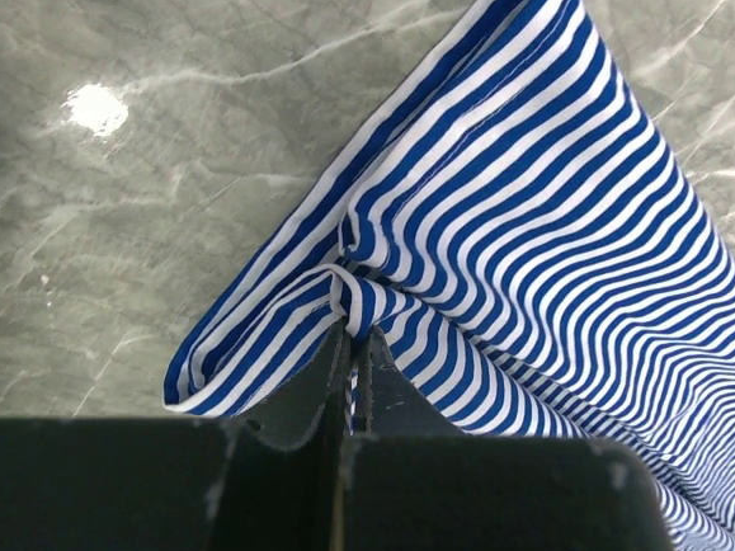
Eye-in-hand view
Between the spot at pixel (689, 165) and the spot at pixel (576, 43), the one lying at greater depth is the spot at pixel (689, 165).
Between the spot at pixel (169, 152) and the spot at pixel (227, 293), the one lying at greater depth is the spot at pixel (227, 293).
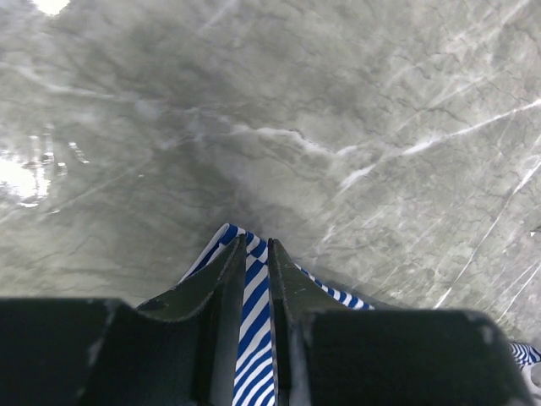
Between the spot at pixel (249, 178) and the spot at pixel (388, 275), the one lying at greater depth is the spot at pixel (388, 275).
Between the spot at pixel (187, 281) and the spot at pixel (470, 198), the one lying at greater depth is the spot at pixel (470, 198).
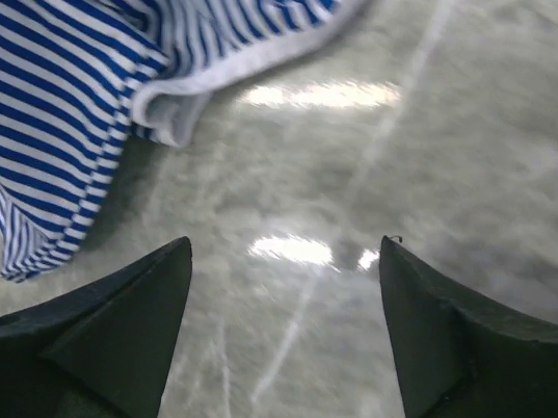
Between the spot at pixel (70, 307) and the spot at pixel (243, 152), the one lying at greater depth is the spot at pixel (243, 152).
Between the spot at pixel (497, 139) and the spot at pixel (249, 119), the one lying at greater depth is the spot at pixel (249, 119).
